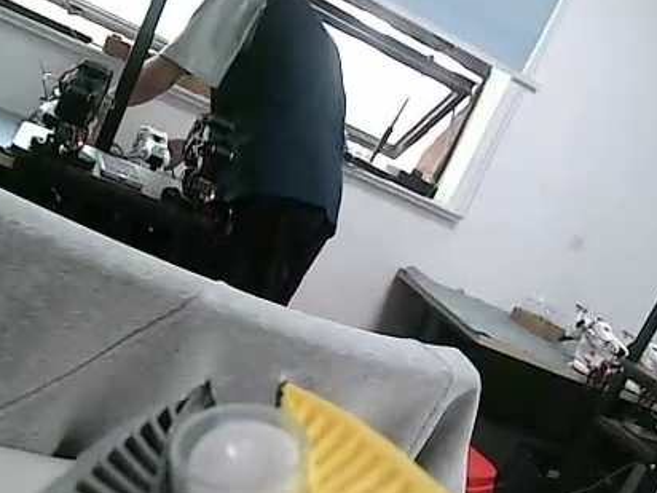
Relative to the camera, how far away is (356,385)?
586mm

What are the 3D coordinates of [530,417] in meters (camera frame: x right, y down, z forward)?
(0.614, 0.521, 2.246)

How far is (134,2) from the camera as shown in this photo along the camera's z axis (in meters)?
2.181

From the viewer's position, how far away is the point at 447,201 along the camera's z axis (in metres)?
2.509

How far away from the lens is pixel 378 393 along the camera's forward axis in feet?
1.947

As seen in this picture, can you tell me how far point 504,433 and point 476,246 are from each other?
700 mm

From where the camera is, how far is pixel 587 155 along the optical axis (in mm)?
2590

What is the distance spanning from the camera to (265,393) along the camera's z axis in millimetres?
564

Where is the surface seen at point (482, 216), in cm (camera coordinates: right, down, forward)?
(53.5, -10.5, 255.2)

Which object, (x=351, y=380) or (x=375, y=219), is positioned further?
(x=375, y=219)

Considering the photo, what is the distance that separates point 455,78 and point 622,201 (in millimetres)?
768

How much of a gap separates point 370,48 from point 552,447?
53.46 inches

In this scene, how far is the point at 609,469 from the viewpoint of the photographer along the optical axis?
2095 millimetres

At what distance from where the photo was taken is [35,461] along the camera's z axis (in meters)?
0.526

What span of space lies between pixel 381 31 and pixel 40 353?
2009mm

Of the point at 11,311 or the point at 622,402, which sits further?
the point at 622,402

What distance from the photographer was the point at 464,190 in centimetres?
250.6

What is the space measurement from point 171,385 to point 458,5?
203.6 centimetres

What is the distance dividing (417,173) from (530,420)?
0.890 meters

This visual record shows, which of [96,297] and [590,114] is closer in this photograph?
[96,297]

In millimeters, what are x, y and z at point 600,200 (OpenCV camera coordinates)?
(966, -165, 2644)
